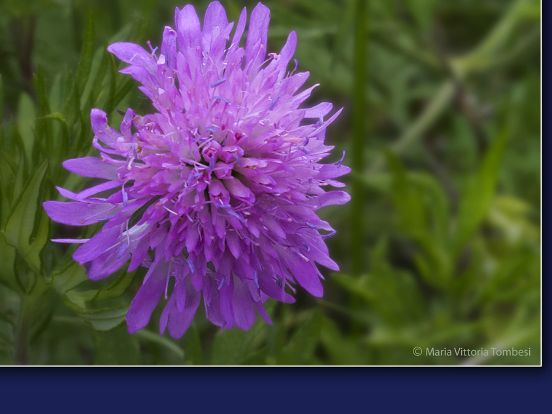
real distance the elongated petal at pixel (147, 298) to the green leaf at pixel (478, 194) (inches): 3
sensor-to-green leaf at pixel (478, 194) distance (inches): 6
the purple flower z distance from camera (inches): 4
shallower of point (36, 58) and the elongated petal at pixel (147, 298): elongated petal at pixel (147, 298)
